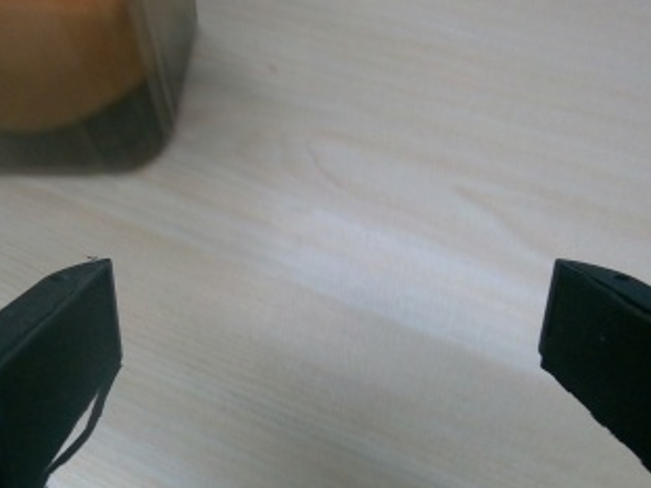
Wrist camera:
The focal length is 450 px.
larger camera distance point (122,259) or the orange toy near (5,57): Point (122,259).
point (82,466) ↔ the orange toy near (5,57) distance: 14.0 cm.
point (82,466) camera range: 14.3 cm.
